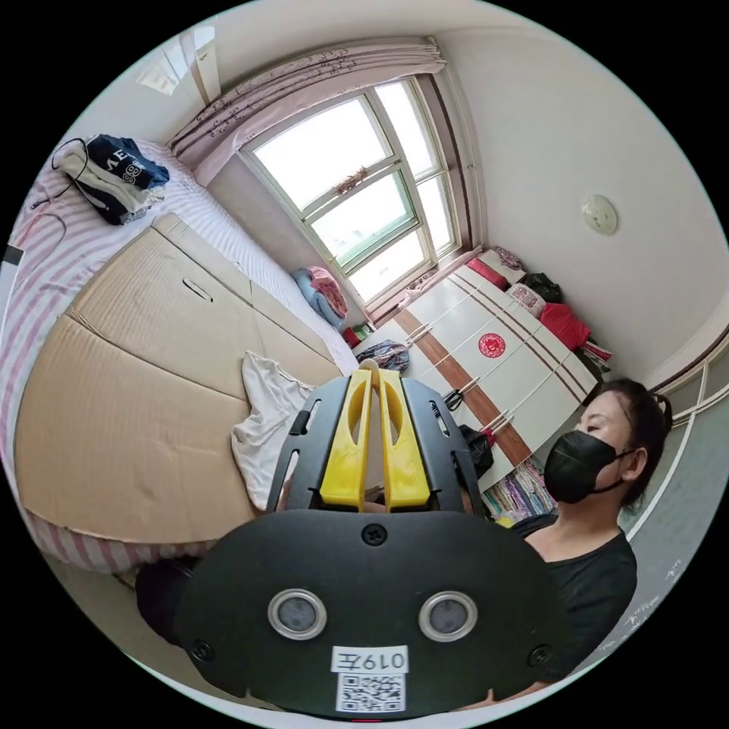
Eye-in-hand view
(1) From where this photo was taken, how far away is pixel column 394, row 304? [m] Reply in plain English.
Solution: The camera is 5.21 metres from pixel column 394, row 304.
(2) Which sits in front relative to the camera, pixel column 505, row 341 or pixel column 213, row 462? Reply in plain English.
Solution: Pixel column 213, row 462 is closer to the camera.
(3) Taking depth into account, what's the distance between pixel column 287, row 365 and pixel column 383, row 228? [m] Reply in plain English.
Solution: It comes to 4.33 metres.
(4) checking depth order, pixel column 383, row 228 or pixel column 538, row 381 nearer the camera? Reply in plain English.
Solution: That would be pixel column 538, row 381.
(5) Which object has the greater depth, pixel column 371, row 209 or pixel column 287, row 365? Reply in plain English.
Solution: Pixel column 371, row 209 is further.
